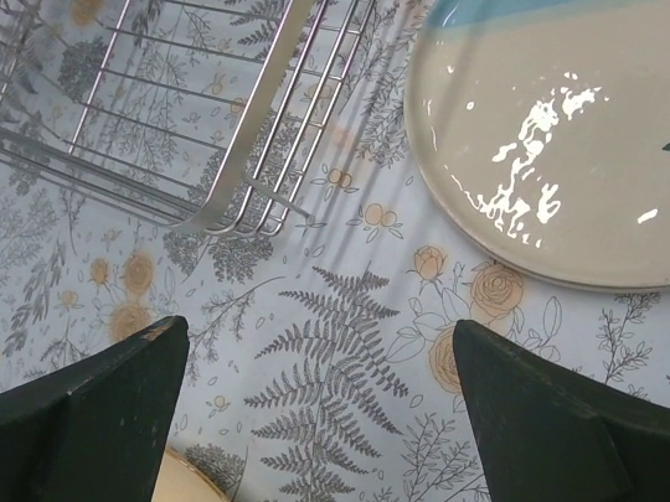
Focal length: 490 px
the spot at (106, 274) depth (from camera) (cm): 37
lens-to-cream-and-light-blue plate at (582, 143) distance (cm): 24
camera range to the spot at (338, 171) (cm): 31
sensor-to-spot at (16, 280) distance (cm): 40
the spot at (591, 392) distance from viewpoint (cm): 9
